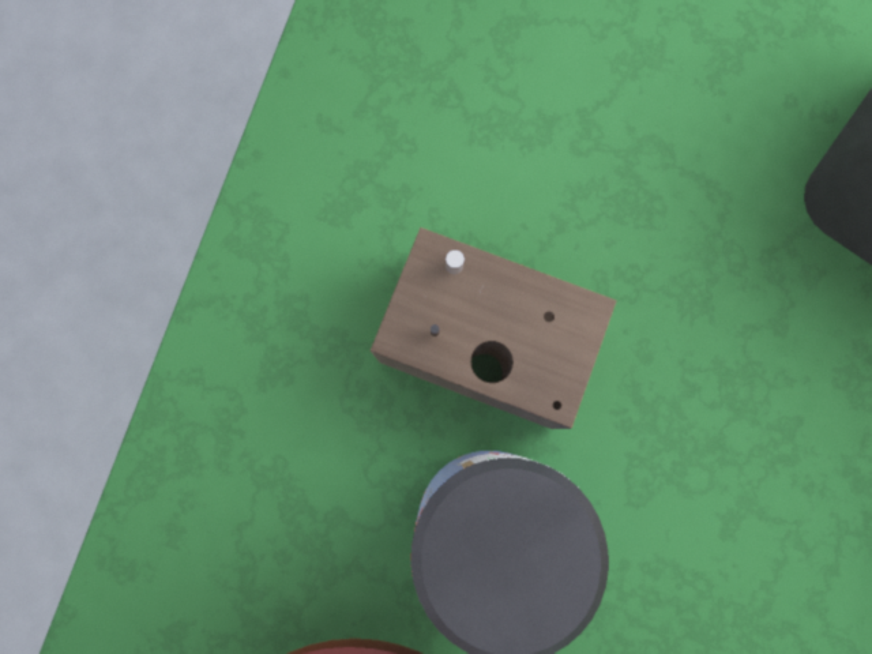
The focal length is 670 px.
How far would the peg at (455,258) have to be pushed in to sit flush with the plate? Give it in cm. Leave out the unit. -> 1.4
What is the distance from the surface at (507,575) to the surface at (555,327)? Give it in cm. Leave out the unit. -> 11.9
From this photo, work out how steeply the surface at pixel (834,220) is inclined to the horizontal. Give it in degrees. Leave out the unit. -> 90
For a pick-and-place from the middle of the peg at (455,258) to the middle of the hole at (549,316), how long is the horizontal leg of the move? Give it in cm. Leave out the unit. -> 5.1
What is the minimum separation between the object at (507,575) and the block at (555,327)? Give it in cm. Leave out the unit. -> 2.0
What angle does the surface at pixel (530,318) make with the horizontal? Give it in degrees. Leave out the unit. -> 0
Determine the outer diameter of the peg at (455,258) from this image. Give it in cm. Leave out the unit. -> 0.8
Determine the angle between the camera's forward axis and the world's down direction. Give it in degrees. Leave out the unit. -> 9
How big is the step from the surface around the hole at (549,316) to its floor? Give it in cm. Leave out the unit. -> 0.4
